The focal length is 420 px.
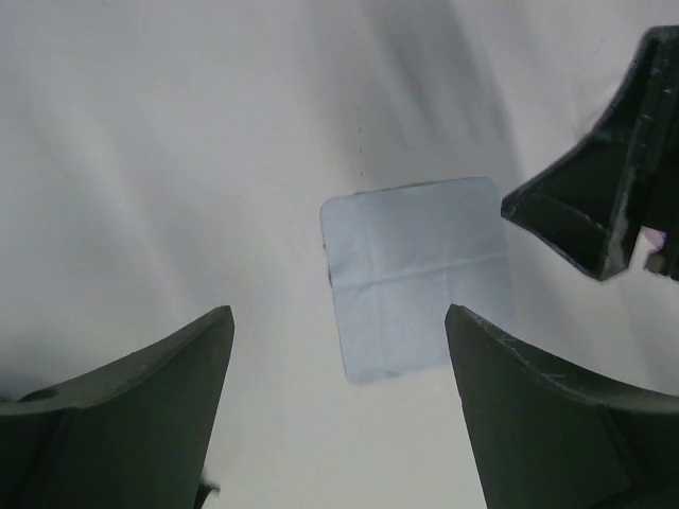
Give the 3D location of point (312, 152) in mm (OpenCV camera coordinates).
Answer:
(-21, -73, 285)

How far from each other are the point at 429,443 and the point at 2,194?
332mm

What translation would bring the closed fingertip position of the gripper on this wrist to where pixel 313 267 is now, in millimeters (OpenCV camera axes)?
(-19, -11, 139)

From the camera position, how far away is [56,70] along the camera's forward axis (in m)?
0.25

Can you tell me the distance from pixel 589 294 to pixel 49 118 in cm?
40.6

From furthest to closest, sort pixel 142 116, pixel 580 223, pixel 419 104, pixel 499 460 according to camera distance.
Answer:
pixel 419 104, pixel 142 116, pixel 580 223, pixel 499 460

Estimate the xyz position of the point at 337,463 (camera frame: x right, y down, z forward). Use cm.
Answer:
(-0.4, 14.9, 29.9)

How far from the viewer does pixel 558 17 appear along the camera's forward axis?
0.32m

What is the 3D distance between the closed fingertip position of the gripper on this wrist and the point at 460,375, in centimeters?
4.8

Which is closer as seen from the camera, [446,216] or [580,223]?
[580,223]

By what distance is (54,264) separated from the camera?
0.843 feet

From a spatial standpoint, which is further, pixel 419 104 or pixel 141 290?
pixel 419 104

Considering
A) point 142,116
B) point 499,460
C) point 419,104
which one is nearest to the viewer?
point 499,460

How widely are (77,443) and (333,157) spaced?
248mm

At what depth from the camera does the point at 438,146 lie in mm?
303

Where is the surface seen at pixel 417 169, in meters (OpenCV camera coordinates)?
(0.054, -0.064, 0.300)

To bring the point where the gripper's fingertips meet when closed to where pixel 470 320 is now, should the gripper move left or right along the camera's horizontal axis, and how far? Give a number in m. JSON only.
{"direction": "right", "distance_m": 0.041}

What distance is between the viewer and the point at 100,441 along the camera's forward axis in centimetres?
6.9

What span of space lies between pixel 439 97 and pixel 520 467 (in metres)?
0.27

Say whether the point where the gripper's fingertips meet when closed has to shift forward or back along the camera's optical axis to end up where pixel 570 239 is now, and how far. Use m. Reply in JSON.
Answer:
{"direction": "forward", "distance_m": 0.057}

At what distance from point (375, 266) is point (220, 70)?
0.17m

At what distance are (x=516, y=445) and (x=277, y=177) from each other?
0.23 metres

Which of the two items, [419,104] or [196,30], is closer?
[196,30]

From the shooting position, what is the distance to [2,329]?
0.829 ft

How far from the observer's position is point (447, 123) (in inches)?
11.93

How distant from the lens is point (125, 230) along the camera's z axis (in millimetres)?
264

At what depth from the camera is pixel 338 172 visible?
0.949ft
